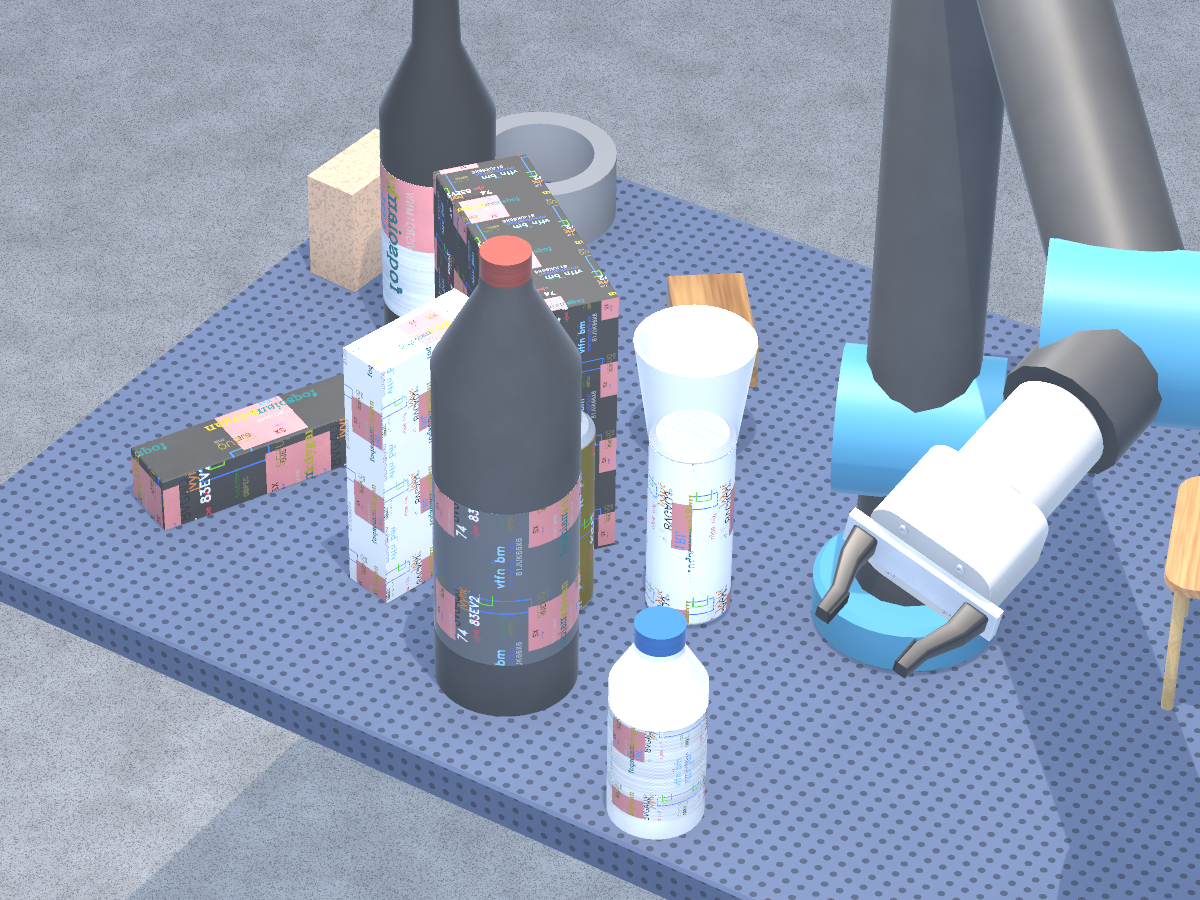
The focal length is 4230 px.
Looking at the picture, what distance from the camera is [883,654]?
2.58 metres

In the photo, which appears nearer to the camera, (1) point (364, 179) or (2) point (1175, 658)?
(2) point (1175, 658)

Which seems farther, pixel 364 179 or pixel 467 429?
pixel 364 179

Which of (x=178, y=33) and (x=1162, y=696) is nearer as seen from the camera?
(x=1162, y=696)

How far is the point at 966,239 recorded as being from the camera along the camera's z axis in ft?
8.03

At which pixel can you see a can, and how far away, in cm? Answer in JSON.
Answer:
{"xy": [690, 514], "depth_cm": 256.6}

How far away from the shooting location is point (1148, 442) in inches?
109.45

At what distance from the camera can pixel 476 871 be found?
3.61 meters

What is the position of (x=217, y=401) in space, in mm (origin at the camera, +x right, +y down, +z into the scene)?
(-254, -32, 2804)

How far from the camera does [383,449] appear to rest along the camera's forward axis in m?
2.56

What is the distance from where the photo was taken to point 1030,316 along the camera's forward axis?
4.27m

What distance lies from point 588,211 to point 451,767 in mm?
557

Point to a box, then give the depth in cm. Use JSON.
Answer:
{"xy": [347, 215], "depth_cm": 286.9}

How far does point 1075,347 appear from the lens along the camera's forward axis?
2.10 metres

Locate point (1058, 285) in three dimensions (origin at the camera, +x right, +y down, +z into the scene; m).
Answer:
(0.229, -0.082, 2.117)

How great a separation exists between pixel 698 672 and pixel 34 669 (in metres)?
1.50

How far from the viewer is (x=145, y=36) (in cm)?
467.5

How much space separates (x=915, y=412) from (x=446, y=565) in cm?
29.2

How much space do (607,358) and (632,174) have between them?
1.89 meters
